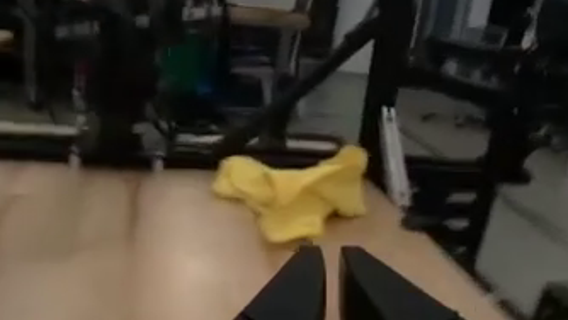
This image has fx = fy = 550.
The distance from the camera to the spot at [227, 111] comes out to 3.409 metres.
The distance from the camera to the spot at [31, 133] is 0.814 metres.
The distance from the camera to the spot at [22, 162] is 0.726 metres.
